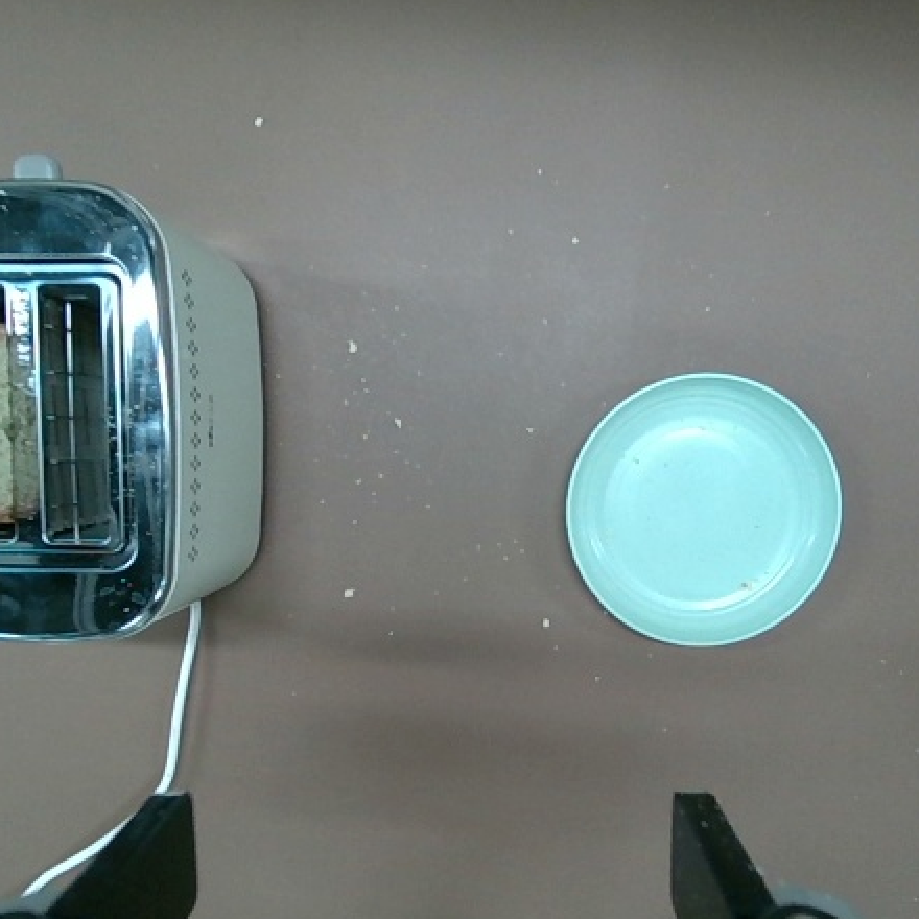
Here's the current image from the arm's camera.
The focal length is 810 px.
Question: Would the centre of the photo get closer to the toaster if the toaster were nudged slightly leftward?
Answer: no

Question: Where would you grab the toaster, its left or right side, to pull it out toward the nearest side edge of the image?
Answer: left

